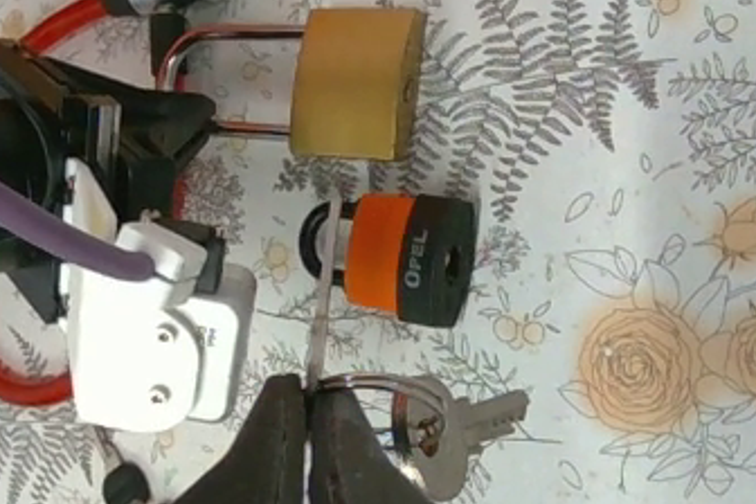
The camera sees the brass padlock at <358, 68> at a depth of 0.355 metres.
The estimated width of the small orange-and-black lock is 0.041 metres.
The small orange-and-black lock sits 0.344 metres from the camera.
In the real scene, the brass padlock at <358, 68> and the small orange-and-black lock at <403, 235> are separated by 0.064 metres, point to point.
